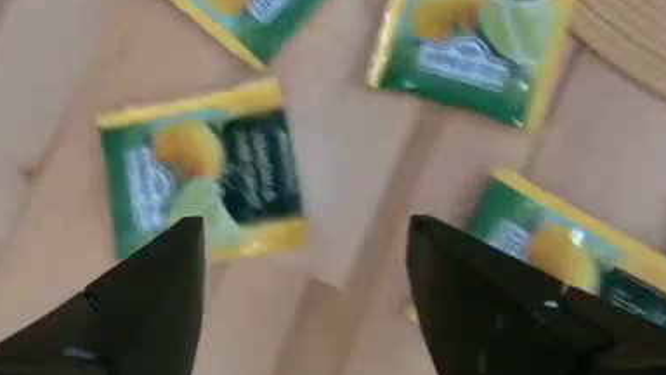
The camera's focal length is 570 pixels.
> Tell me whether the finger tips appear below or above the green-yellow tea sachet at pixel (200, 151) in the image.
below
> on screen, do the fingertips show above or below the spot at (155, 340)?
above
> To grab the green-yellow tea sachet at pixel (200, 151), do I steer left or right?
left
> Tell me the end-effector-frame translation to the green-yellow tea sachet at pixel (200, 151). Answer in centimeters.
left by 3.6 cm, down by 2.3 cm, forward by 11.5 cm
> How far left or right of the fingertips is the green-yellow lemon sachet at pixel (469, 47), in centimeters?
right by 6.7 cm
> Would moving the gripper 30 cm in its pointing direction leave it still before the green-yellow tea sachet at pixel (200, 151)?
nope
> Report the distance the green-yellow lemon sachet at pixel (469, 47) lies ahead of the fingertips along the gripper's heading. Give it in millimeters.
119 mm
